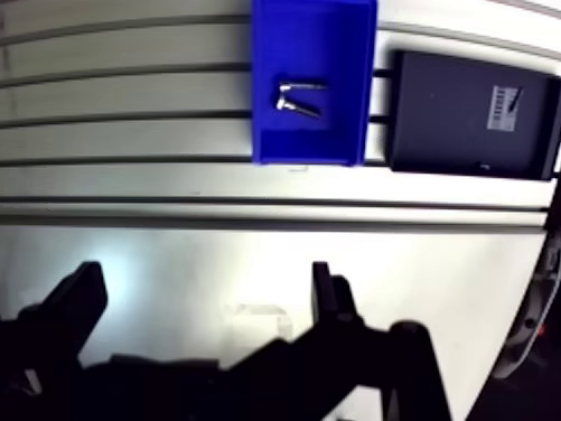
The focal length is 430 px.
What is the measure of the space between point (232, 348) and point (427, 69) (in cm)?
43.2

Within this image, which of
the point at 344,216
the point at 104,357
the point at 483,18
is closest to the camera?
the point at 483,18

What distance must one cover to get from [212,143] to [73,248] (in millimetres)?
226

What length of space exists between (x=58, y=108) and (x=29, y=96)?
42 millimetres

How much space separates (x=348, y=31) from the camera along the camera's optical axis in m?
0.383

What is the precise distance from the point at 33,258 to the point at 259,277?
0.307 metres

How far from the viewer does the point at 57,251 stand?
49.7 cm

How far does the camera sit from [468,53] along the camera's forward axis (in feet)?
1.322

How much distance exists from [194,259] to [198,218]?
0.162 feet

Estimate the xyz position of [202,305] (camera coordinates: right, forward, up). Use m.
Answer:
(-0.100, 0.535, -0.121)

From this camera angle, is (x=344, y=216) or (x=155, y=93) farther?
(x=344, y=216)

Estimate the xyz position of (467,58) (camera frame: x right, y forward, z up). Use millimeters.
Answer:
(194, 398, 159)

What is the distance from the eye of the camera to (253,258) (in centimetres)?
50.1

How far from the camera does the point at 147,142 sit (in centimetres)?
44.7

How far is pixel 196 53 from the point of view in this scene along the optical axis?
40.5 cm

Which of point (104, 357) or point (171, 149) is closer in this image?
point (171, 149)

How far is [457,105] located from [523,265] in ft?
0.823

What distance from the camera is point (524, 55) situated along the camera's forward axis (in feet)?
1.309

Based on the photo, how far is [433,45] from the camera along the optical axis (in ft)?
1.315

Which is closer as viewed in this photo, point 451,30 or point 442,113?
point 451,30

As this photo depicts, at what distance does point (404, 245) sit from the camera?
0.497 meters

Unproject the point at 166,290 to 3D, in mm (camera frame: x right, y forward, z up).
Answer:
(-145, 524, -101)

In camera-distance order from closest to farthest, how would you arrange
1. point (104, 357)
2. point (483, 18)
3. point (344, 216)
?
point (483, 18)
point (344, 216)
point (104, 357)
